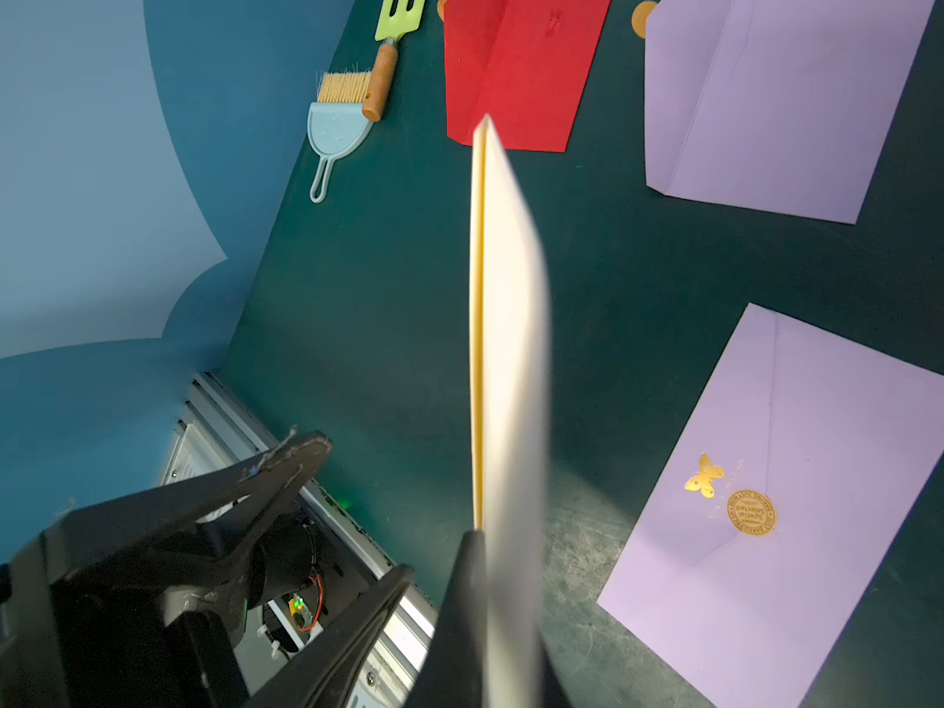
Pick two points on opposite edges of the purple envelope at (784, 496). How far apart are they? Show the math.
Actual size ~ 22.0 cm
Edge pixels: (687, 680), (864, 346)
Size in pixels = sqrt((864 - 687)**2 + (680 - 346)**2) = 378 px
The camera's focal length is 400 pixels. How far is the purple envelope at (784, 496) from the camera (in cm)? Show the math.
Distance = focal length * actual size / size in pixels = 400 * 22.0 / 378 = 23.3 cm
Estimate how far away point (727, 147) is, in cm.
28.3
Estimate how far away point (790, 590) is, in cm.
23.4
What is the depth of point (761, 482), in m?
0.25
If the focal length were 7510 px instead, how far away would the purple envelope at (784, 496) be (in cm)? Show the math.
Distance = focal length * actual size / size in pixels = 7510 * 22.0 / 378 = 437.1 cm
